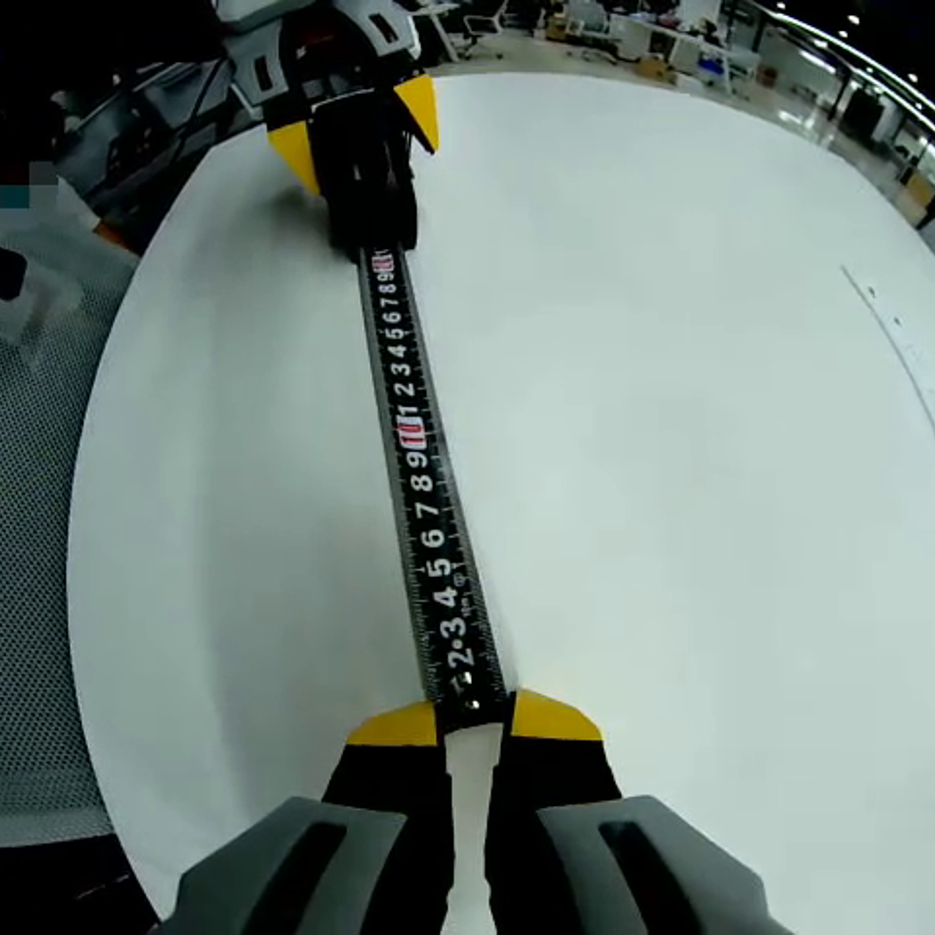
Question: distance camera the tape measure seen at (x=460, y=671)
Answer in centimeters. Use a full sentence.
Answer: The depth of the tape measure seen at (x=460, y=671) is 11.2 centimeters.

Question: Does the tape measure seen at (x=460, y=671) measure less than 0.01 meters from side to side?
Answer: No

